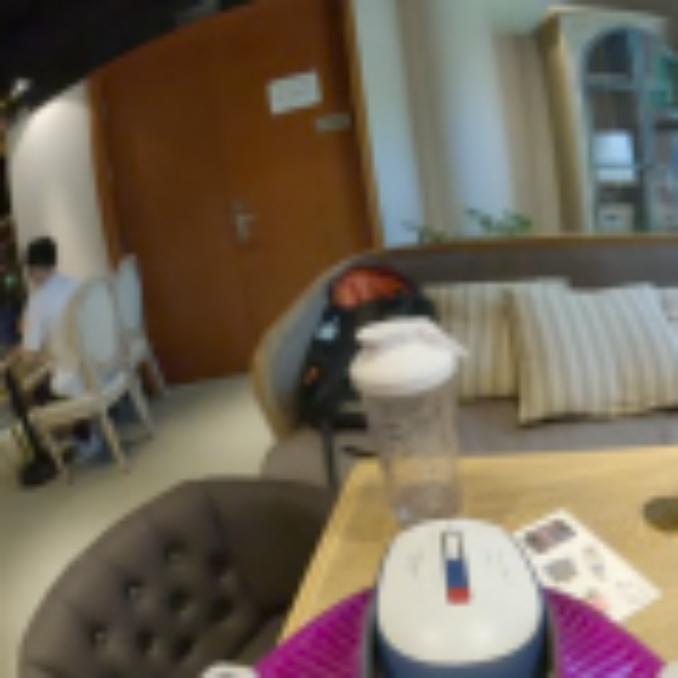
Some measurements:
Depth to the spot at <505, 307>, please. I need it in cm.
133 cm

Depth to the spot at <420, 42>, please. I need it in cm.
248 cm

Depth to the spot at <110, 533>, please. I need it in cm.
67 cm

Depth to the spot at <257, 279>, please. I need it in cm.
333 cm

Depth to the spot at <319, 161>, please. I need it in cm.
300 cm

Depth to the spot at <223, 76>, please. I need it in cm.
289 cm

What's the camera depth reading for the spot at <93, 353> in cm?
244 cm

